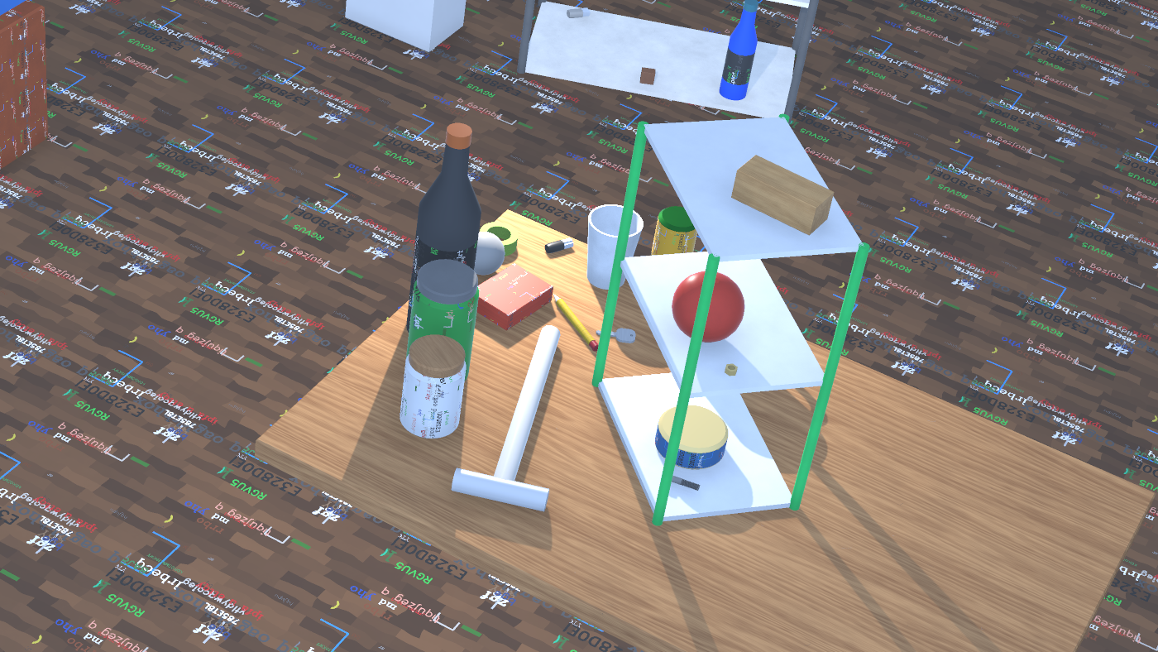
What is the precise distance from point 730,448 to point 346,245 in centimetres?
168.4

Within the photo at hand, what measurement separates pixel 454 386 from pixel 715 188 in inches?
15.77

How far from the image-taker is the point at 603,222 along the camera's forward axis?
2.830 meters

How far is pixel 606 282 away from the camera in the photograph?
9.267 ft

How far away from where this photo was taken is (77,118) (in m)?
4.348

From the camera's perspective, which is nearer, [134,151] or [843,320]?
[843,320]

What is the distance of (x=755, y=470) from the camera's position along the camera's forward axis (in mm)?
2585

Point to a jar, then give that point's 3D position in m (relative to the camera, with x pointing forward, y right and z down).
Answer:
(433, 386), at (2.504, -0.169, 0.071)

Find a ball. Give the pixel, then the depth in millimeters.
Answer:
(488,253), 2785 millimeters

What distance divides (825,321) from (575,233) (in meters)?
0.526

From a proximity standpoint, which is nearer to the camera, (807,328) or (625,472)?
(625,472)

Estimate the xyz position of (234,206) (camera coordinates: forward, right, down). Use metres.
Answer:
(4.190, -0.669, -0.232)

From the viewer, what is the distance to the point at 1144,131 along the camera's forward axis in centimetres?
485.6

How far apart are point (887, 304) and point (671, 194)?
51.1cm

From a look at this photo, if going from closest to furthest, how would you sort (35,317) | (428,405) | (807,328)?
1. (428,405)
2. (35,317)
3. (807,328)

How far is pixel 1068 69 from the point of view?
16.500 ft

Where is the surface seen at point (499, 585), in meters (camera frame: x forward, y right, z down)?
(3.493, -0.129, 0.420)

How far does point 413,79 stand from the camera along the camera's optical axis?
462.6 centimetres

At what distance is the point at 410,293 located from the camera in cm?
267.9
